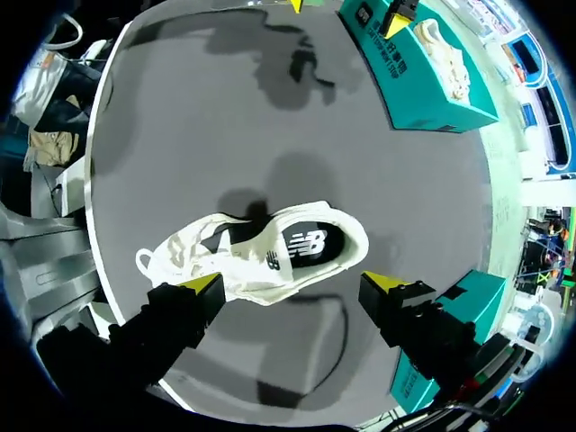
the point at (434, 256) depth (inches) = 12.7
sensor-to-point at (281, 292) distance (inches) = 7.2
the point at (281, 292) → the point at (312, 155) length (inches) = 7.8
